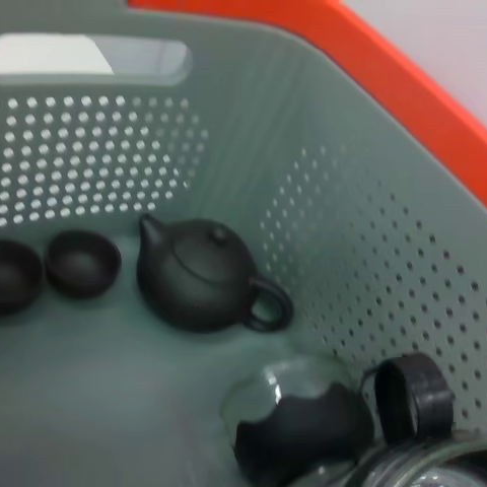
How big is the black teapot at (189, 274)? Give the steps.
Actual size ≈ 8.7 cm
Edges: (137, 270), (270, 281)
Size in the image = sqrt((270 - 137)^2 + (281 - 270)^2) = 133 px
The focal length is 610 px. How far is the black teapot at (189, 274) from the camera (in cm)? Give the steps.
Depth = focal length * actual size / size in the image = 610 * 8.7 / 133 = 39.9 cm
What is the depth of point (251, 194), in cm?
41.8
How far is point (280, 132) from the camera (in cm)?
38.6
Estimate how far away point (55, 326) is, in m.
0.37
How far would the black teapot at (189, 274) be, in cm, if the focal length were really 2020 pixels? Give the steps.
Depth = focal length * actual size / size in the image = 2020 * 8.7 / 133 = 132.1 cm
